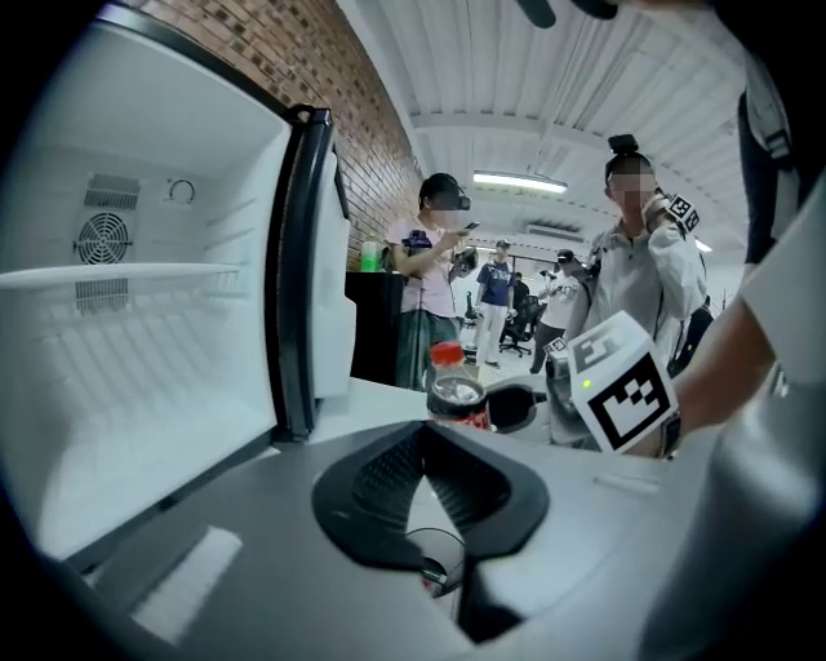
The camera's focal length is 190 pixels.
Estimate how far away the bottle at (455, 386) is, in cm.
16.8
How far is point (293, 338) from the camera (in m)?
0.21
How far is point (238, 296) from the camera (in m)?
0.20
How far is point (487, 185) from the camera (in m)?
2.83
